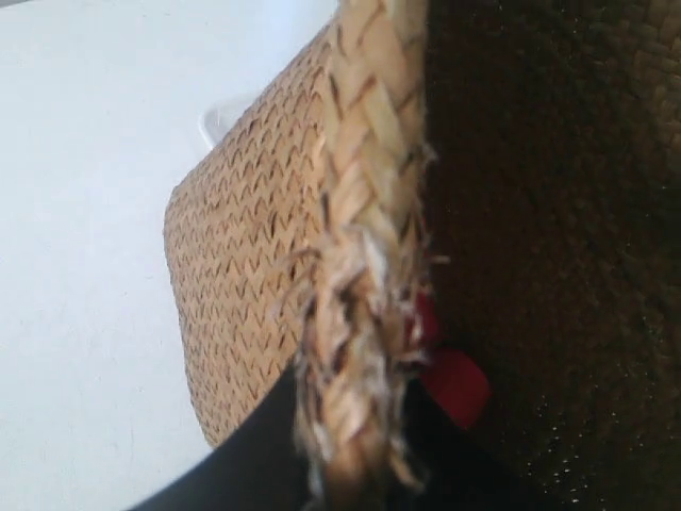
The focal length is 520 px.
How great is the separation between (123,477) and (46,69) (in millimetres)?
418

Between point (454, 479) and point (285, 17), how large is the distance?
70.8 centimetres

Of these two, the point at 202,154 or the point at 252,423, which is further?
the point at 202,154

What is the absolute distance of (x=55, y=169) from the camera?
47.4cm

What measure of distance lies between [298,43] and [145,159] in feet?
0.888

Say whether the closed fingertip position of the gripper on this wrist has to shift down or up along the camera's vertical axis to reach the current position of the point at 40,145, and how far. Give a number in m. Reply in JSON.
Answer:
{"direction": "up", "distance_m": 0.112}

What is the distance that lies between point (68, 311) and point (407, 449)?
15.45 inches

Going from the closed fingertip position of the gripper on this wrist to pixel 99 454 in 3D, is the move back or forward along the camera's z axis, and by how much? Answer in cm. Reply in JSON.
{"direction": "forward", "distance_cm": 22.8}

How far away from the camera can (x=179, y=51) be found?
0.609 meters

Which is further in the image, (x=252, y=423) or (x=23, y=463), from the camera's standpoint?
(x=23, y=463)

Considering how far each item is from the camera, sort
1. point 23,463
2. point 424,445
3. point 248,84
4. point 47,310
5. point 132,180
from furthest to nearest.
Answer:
point 248,84
point 132,180
point 47,310
point 23,463
point 424,445

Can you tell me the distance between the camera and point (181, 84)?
22.67 inches

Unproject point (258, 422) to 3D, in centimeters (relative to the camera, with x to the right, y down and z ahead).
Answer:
(-1.2, 2.9, 8.0)

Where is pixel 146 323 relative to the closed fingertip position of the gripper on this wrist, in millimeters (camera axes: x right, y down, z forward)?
(-150, 38, 287)

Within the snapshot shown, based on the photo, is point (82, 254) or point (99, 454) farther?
point (82, 254)

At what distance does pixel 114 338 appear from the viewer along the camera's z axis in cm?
39.5

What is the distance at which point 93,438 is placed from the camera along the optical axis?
352mm

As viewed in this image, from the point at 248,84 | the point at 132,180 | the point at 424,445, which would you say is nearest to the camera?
the point at 424,445

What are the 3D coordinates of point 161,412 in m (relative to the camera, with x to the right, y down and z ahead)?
(-0.124, 0.127, 0.370)

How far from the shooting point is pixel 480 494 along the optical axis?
61 millimetres

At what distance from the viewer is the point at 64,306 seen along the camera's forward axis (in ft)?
1.319

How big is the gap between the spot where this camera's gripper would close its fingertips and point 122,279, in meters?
0.352

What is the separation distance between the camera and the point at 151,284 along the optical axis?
427 millimetres

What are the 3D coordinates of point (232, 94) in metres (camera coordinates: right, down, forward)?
(-0.118, -0.153, 0.583)

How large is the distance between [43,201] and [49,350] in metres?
0.140

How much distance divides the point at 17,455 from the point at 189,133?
31.8 cm

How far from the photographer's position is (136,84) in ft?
1.840
